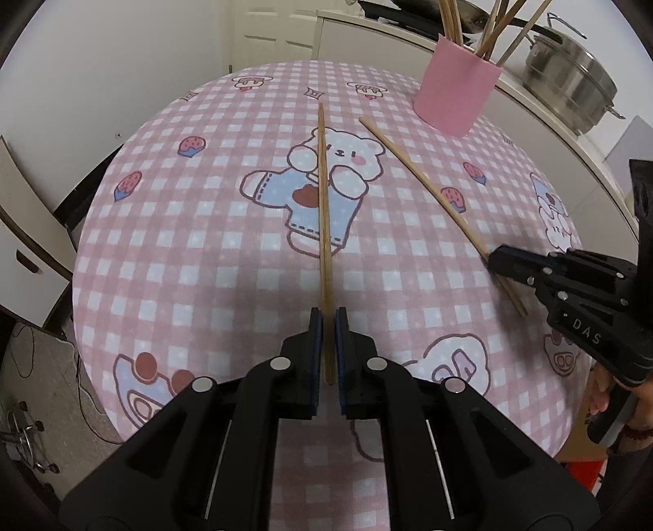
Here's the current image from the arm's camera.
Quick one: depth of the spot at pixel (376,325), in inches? About 5.2 inches from the camera.
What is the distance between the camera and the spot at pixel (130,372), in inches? Looks like 3.8 inches.
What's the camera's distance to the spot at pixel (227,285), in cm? I'd say 13.2 centimeters.
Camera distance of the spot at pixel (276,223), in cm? Estimated at 15.6 centimeters.
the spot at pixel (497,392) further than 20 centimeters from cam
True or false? false
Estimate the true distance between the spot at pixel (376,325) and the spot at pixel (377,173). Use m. Around 0.120 meters.
